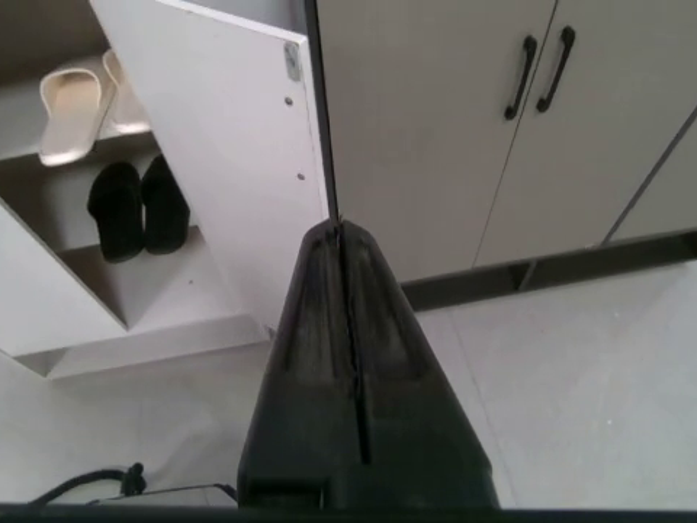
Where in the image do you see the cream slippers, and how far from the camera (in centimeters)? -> x=80, y=99, 67 centimetres
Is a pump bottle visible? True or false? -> false
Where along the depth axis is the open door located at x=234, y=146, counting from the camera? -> 51 centimetres
